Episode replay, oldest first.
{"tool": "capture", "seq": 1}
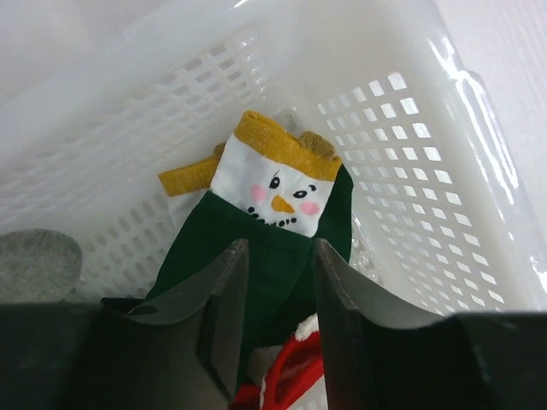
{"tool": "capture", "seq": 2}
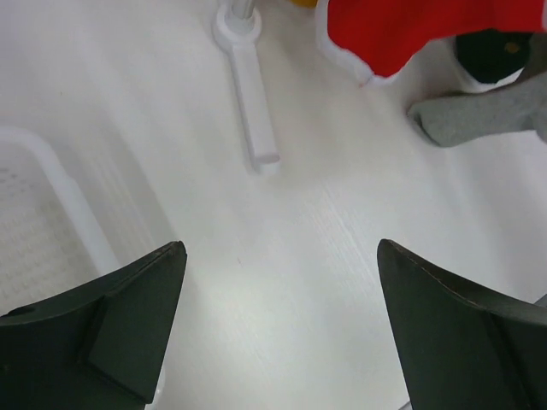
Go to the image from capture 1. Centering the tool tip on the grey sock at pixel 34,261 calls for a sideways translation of 129mm to the left.
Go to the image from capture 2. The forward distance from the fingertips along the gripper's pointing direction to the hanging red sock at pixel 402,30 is 225mm.
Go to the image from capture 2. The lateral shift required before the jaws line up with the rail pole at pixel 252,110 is 34mm to the left.
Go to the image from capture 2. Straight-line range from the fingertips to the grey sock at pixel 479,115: 370mm.
